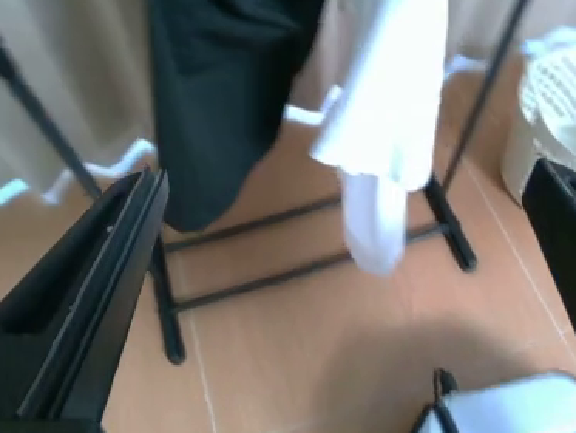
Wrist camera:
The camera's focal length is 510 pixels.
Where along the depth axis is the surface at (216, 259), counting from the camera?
1.29 meters.

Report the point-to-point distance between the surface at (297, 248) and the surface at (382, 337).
0.31 meters.

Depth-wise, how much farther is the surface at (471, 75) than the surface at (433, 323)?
0.33 meters.

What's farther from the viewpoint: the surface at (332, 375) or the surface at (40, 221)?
The surface at (40, 221).

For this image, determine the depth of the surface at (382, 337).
1.18 meters.

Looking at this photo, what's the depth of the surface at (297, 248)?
1.29 meters.

